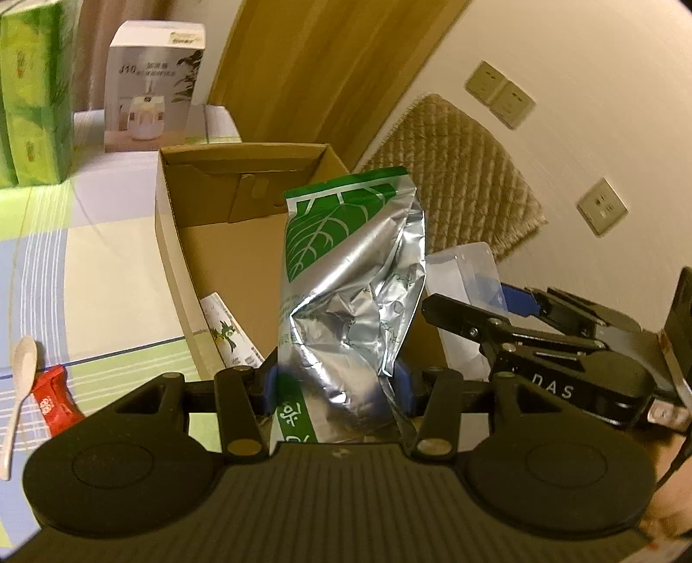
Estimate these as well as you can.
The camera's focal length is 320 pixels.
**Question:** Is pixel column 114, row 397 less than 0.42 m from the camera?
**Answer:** Yes.

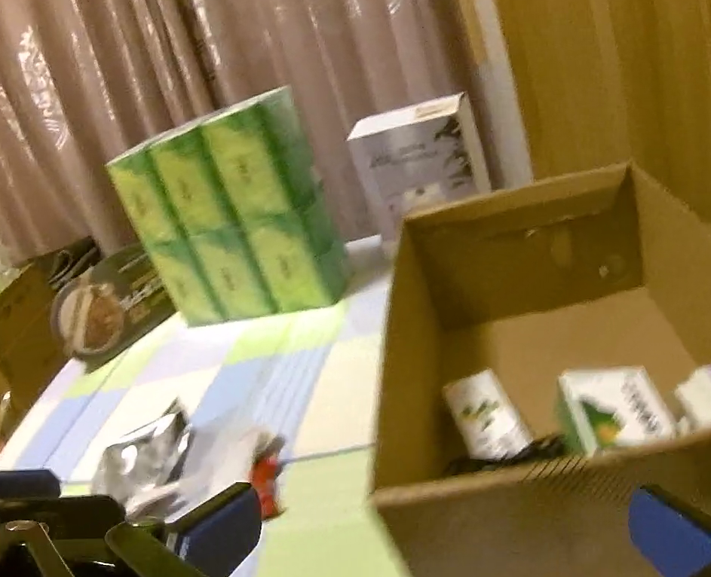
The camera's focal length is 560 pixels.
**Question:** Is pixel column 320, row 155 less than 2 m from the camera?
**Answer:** Yes.

